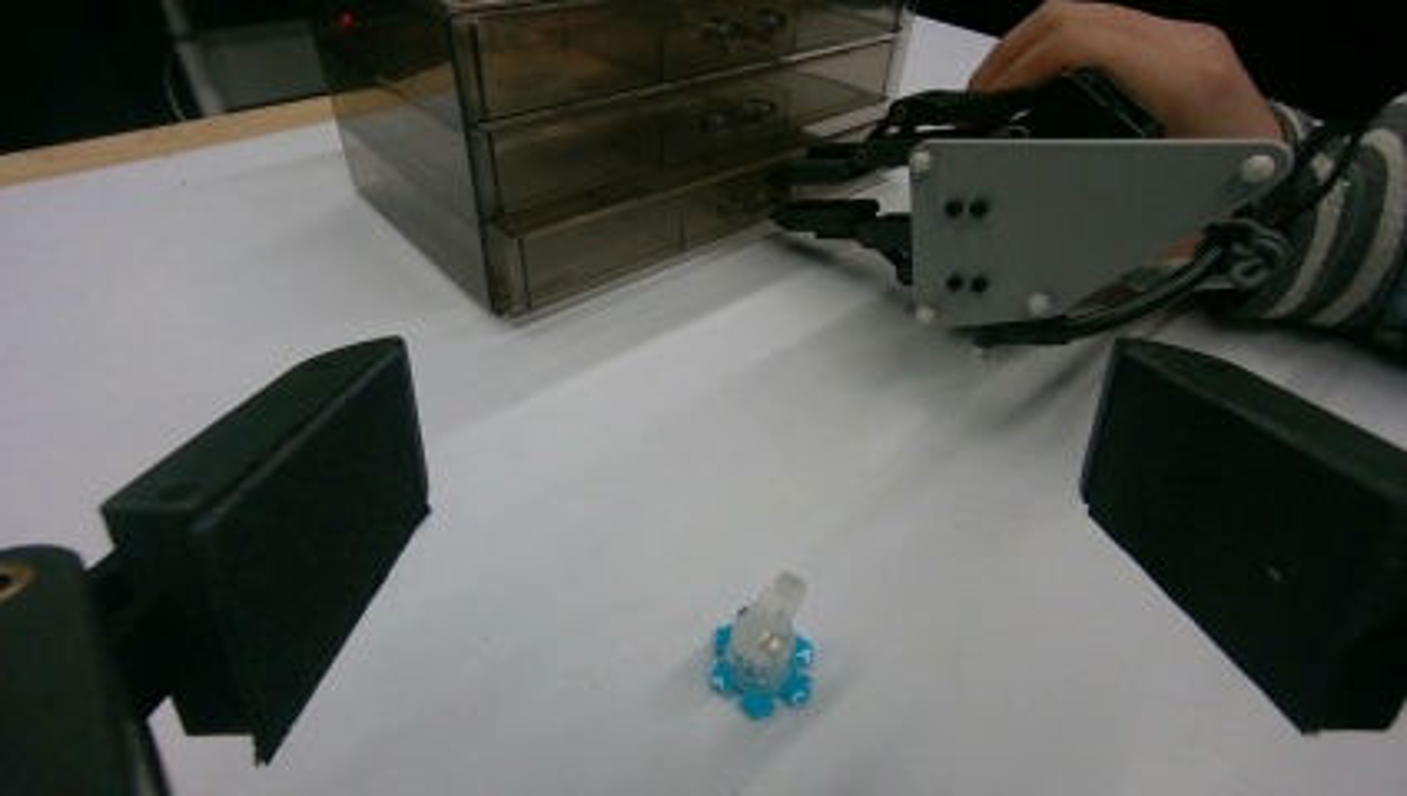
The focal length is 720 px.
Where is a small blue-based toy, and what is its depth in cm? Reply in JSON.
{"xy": [758, 671], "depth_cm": 16.0}
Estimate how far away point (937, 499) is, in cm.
21.7
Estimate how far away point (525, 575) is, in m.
0.19
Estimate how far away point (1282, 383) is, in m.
0.27
